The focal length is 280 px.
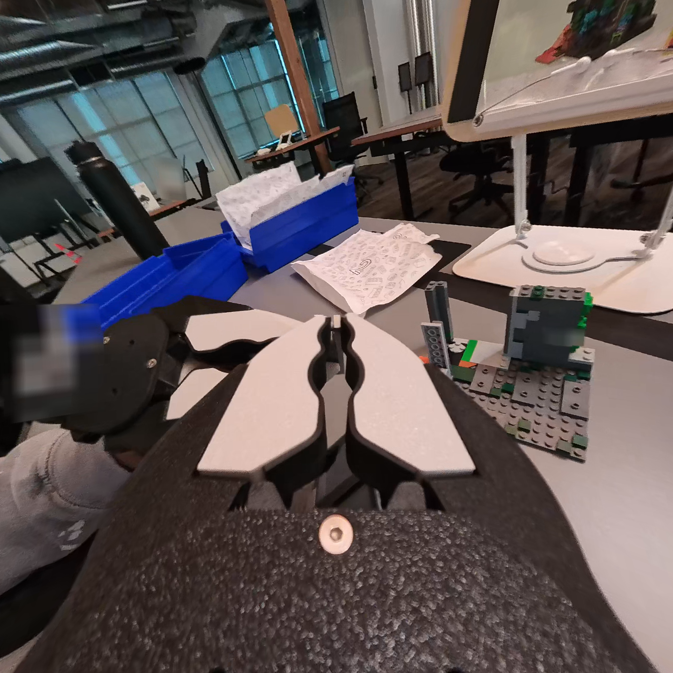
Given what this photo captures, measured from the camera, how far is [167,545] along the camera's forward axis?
48 mm

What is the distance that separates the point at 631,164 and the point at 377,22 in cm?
385.2

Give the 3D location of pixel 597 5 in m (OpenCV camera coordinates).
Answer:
(0.217, -0.275, 0.234)

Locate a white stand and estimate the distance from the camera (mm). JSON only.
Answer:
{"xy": [546, 262], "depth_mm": 349}

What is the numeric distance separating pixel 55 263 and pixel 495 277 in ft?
20.405

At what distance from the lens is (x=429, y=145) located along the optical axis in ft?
5.561

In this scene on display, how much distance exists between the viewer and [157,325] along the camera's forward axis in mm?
172

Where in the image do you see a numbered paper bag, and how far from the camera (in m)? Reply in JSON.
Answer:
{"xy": [368, 269], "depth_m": 0.479}

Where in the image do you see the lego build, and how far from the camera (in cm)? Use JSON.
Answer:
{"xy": [528, 393], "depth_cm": 23.0}

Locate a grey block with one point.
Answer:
(546, 327)

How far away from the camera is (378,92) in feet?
14.273

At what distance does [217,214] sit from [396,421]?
1.330 meters

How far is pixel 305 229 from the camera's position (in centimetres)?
62.4

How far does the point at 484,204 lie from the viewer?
7.497 ft

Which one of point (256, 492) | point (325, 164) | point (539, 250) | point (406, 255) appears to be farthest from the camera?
point (325, 164)

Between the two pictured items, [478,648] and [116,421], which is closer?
[478,648]

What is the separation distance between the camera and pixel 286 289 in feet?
1.765

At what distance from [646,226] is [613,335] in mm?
1954

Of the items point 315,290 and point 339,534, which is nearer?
point 339,534

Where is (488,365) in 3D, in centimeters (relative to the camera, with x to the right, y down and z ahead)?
(14.1, 2.7, 26.2)

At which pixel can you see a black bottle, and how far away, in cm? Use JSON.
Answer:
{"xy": [113, 200], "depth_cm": 72.6}

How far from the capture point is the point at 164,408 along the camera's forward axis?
0.149 meters
